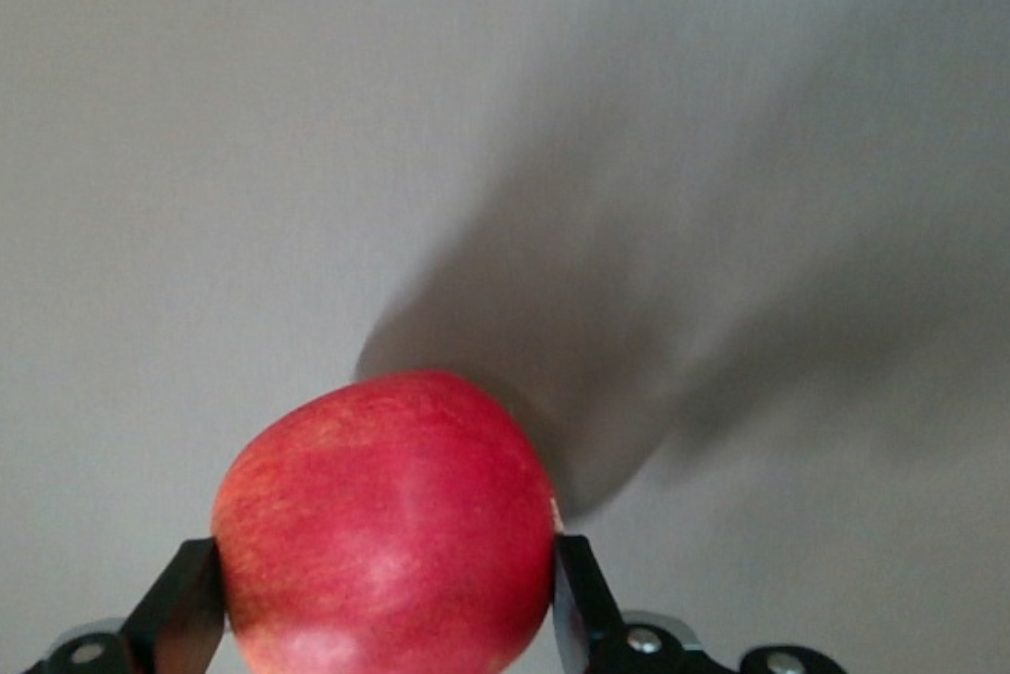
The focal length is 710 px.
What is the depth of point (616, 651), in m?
0.108
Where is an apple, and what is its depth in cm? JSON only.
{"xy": [386, 516], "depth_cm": 13.3}
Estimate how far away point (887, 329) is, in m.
0.142
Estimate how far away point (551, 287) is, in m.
0.165
